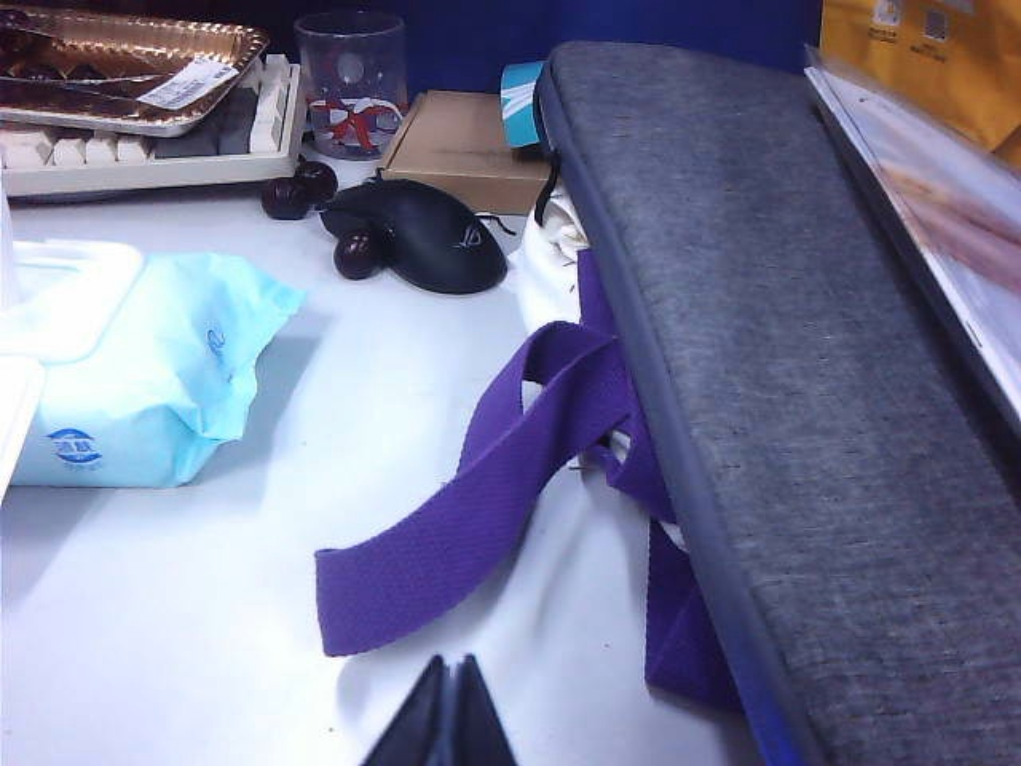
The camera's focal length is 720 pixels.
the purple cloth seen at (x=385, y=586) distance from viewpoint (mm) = 203
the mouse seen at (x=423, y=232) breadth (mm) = 56
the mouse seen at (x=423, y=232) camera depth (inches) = 16.0
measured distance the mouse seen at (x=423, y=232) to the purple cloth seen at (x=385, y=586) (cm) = 24.7
